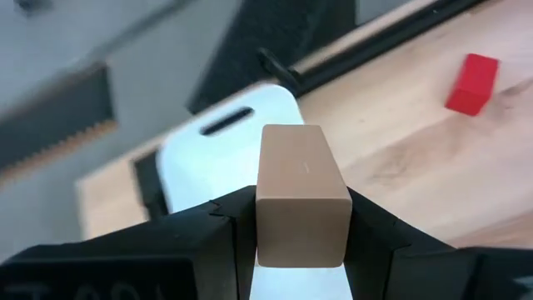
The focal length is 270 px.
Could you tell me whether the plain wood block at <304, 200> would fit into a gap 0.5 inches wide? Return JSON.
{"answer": false}

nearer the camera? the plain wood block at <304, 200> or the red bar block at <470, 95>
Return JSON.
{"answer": "plain wood block"}

